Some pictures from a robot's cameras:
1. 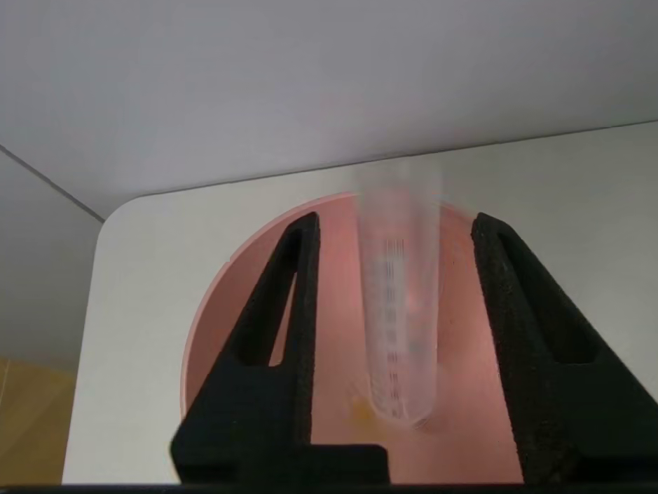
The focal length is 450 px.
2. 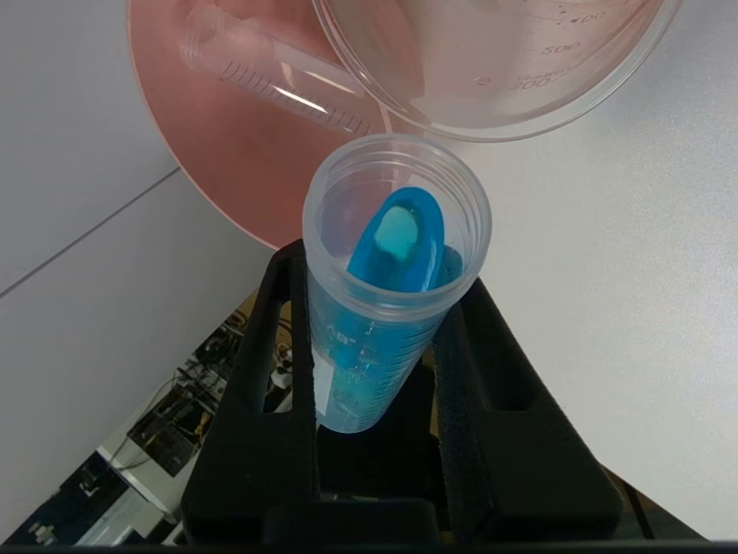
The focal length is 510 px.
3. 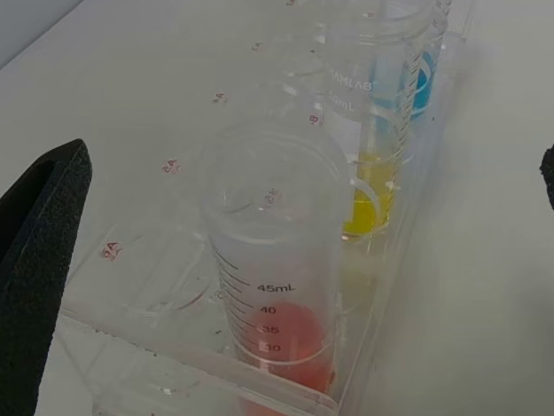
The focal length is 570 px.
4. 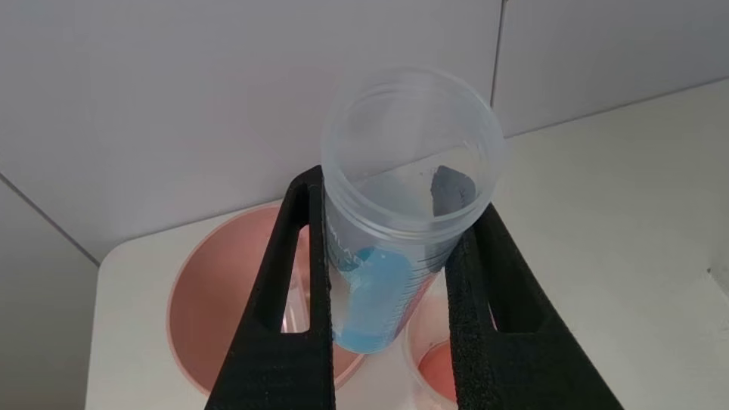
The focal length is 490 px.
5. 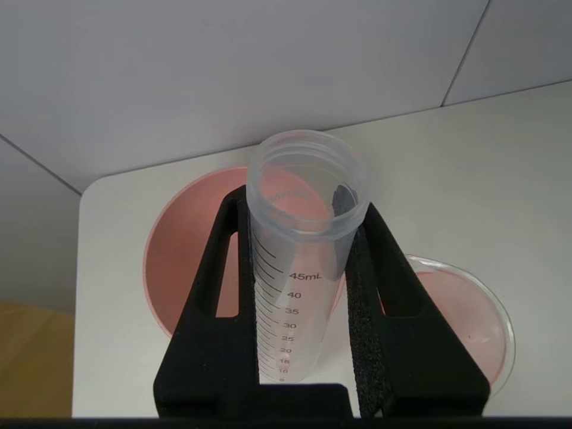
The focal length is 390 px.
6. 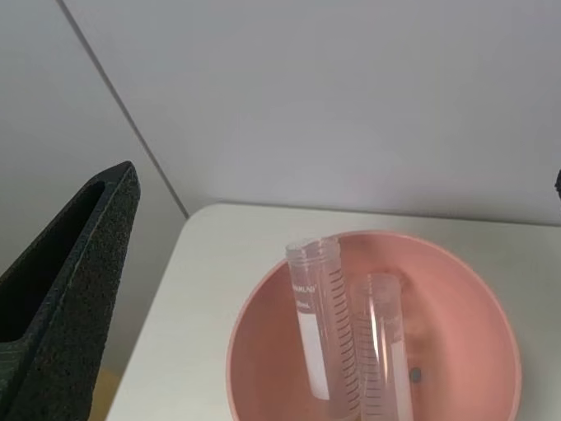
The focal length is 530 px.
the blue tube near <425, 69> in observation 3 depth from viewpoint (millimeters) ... 248
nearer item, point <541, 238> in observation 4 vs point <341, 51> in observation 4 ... point <341, 51> in observation 4
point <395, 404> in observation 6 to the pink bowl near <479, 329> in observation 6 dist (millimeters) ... 63
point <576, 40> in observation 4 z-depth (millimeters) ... 405
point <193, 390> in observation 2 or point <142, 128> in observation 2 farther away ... point <193, 390> in observation 2
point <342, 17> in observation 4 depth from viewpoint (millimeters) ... 332
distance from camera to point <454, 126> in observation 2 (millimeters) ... 129
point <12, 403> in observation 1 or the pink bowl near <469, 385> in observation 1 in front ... pink bowl near <469, 385> in observation 1
